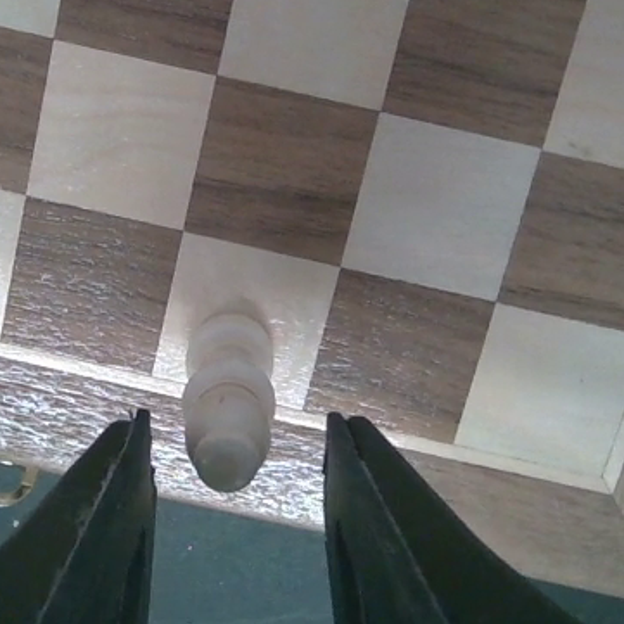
[INFO] Cam-frame TCP up/down to face the board at 331,28: up
[INFO] remaining fingertip advance to the board at 331,28: 2 in
